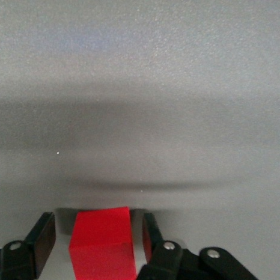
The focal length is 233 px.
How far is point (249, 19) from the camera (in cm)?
12.3
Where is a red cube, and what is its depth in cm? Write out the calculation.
Pixel: (101, 241)
Opposite edges: (69, 252), (134, 246)
Size in the image = √((134 − 69)² + (252 − 246)²) = 65 px
Real size ≈ 3.5 cm
Depth = focal length × real size / size in the image = 233 × 3.5 / 65 = 12.5 cm
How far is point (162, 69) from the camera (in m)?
0.130
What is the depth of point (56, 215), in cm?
15.7
